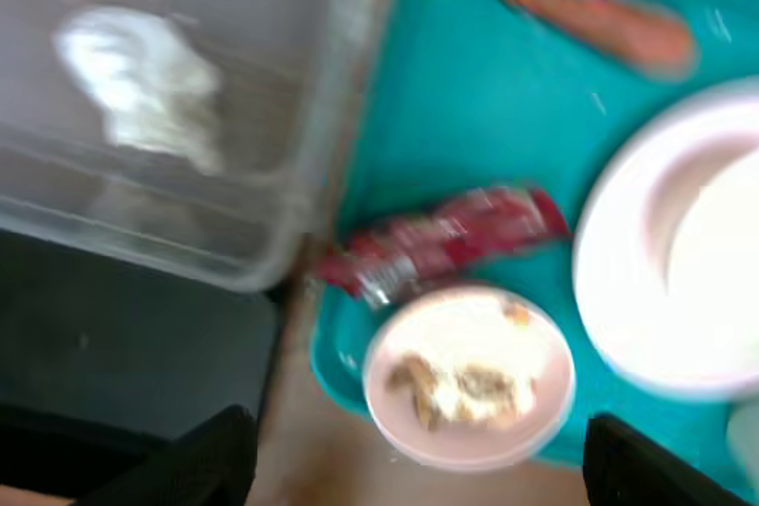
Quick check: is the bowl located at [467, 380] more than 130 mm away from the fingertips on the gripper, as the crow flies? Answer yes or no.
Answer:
yes
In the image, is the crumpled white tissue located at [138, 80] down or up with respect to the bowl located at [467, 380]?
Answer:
up
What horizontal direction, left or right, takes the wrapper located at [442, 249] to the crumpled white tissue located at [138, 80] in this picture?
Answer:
left
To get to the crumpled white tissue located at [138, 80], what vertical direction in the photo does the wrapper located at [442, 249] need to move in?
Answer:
up
